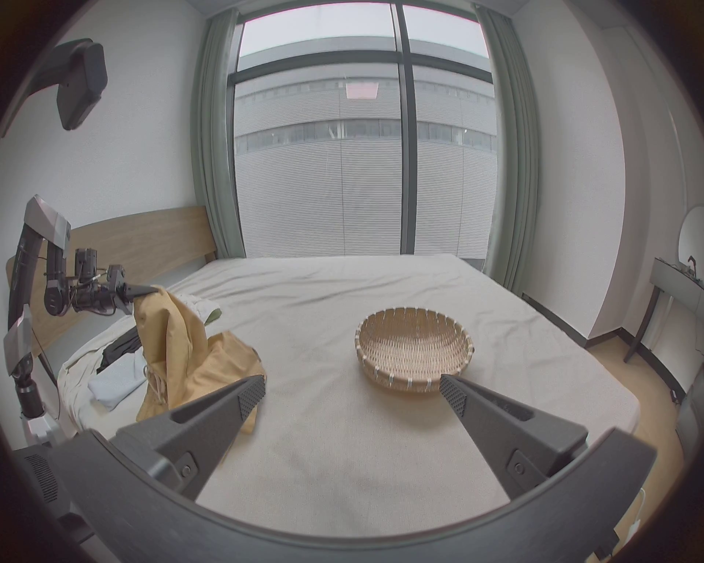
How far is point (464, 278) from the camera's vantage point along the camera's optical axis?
918 millimetres

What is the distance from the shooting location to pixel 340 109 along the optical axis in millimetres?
1116

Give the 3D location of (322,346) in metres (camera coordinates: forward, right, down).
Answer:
(0.498, -0.079, 0.175)

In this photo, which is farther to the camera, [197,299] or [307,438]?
[197,299]

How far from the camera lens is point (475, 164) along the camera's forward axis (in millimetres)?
1105

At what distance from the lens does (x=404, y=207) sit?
1.33 metres

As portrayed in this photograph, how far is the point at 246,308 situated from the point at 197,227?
1.07m

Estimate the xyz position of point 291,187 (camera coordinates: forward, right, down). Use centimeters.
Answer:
(134.5, -46.8, -73.0)

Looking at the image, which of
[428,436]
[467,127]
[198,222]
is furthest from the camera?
[198,222]

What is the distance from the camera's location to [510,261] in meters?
1.23

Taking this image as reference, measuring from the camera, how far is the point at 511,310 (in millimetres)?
594

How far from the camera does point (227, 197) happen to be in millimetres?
1232

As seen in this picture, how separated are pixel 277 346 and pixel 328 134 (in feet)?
4.77

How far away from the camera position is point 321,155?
1255mm

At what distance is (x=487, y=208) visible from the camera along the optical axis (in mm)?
1209

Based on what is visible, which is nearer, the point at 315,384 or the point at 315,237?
the point at 315,384

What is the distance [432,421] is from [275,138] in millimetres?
1812

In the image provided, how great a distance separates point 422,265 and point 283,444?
1.10 metres

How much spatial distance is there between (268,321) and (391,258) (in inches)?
36.67

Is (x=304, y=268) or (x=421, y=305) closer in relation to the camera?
(x=421, y=305)

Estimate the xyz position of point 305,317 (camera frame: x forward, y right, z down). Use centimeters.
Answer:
(63.5, -15.8, 12.0)

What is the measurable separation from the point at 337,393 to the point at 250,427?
0.18m

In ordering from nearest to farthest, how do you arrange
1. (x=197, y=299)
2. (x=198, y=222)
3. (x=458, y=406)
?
(x=458, y=406) → (x=197, y=299) → (x=198, y=222)
